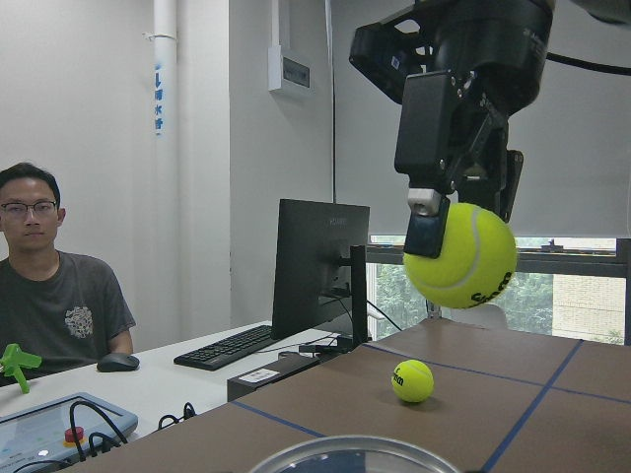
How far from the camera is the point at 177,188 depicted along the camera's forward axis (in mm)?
2594

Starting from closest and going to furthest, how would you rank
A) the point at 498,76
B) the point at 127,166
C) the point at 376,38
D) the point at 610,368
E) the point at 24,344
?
the point at 498,76 → the point at 376,38 → the point at 610,368 → the point at 24,344 → the point at 127,166

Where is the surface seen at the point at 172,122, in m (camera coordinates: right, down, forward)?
(-0.792, -0.640, 2.525)

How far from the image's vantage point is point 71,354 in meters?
1.403

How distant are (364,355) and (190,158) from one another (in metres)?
1.874

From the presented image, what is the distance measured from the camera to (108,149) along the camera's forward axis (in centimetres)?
243.5

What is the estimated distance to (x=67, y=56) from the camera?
89.05 inches

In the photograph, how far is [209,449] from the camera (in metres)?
0.600

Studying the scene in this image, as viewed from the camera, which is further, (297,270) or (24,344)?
(24,344)

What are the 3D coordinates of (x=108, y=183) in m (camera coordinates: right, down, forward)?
(-1.101, -0.292, 2.439)

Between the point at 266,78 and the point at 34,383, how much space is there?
6.632 ft

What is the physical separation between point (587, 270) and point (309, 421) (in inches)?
87.59

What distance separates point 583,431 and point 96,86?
8.319 feet

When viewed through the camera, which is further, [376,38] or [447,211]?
[376,38]

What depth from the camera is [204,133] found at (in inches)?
97.87

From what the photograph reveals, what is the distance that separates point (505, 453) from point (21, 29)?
8.322 feet

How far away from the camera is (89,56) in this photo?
2346mm

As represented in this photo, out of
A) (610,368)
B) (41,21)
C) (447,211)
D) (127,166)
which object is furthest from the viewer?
(127,166)

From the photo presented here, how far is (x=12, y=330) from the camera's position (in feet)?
4.319

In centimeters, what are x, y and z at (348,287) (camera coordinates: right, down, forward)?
(9.5, 14.0, 131.7)

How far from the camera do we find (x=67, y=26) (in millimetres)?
2261

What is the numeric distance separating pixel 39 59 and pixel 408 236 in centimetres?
247.8

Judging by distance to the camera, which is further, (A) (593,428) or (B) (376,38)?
(A) (593,428)
